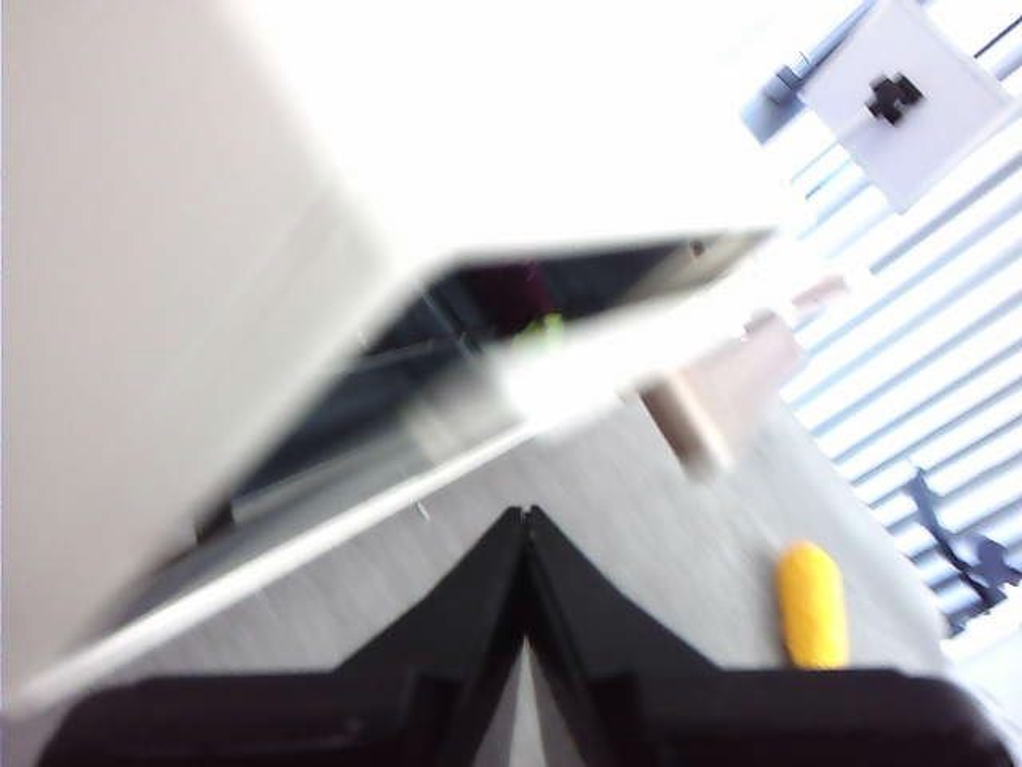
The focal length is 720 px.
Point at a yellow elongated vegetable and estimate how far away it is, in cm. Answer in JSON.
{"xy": [810, 595], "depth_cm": 54.2}
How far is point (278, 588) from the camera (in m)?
0.29
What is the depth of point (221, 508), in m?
0.18
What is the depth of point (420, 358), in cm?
20.3
